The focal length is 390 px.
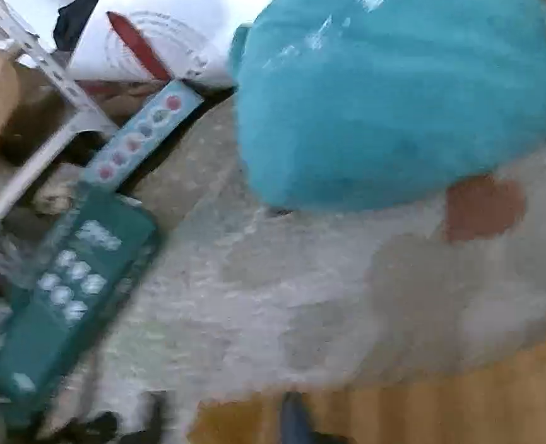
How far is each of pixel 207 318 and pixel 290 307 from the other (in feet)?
0.304

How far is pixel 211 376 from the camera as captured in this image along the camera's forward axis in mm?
331

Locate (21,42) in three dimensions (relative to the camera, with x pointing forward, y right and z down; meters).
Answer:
(0.512, -0.406, -0.335)

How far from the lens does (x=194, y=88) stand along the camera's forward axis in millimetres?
546

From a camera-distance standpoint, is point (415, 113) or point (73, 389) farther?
point (73, 389)

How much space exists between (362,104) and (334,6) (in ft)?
0.313

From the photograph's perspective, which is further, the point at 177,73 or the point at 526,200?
the point at 177,73

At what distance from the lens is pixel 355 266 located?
33.9 centimetres

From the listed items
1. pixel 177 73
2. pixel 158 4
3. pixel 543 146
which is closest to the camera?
pixel 543 146

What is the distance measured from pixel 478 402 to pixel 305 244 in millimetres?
226

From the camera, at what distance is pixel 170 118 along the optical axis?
533 millimetres

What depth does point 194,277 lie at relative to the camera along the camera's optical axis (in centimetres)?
43.3

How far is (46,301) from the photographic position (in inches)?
16.49

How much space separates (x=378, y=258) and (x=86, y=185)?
1.341 feet

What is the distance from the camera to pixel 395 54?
10.95 inches

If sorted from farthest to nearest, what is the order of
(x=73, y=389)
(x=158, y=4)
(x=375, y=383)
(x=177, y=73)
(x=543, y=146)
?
(x=177, y=73) > (x=158, y=4) > (x=73, y=389) > (x=543, y=146) > (x=375, y=383)

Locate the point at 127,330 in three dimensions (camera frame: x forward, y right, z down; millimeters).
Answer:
(429, -175, 127)

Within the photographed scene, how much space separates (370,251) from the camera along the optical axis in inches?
13.45

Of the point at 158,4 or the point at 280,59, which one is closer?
the point at 280,59

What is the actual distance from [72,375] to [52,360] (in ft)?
0.105

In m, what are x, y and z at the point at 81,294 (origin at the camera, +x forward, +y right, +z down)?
(0.412, -0.226, 0.079)

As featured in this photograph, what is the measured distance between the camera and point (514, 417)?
0.189 meters

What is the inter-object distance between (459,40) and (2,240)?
735mm
